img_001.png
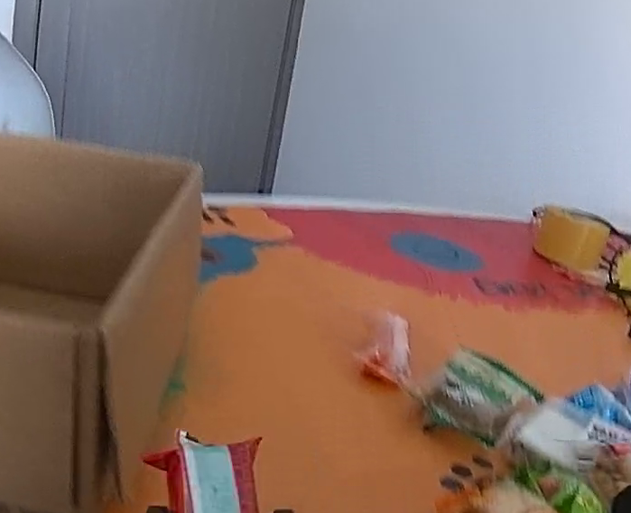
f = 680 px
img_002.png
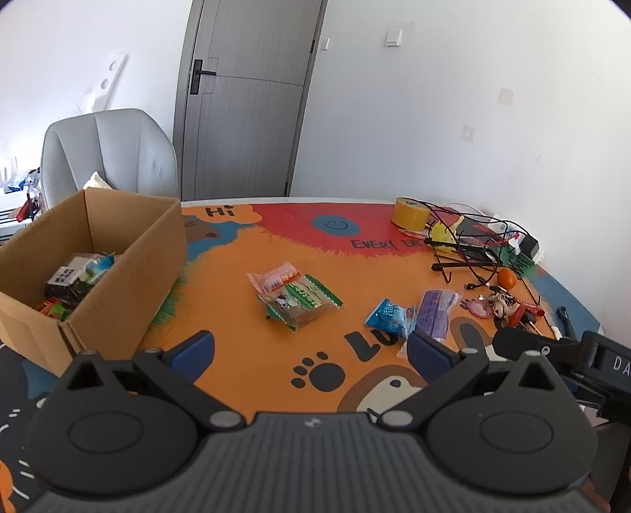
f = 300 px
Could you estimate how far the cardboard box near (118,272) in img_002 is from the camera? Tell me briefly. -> The depth is 18.6 cm.
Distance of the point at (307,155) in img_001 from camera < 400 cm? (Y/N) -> Y.
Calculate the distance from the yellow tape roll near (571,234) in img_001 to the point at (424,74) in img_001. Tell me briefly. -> Roughly 94.5 cm.
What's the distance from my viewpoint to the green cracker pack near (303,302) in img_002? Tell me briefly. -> 31.5 cm from the camera.
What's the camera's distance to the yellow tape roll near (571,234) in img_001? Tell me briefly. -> I'd say 67.8 cm.
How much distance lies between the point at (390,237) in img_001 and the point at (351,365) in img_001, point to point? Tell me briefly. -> 25.8 cm
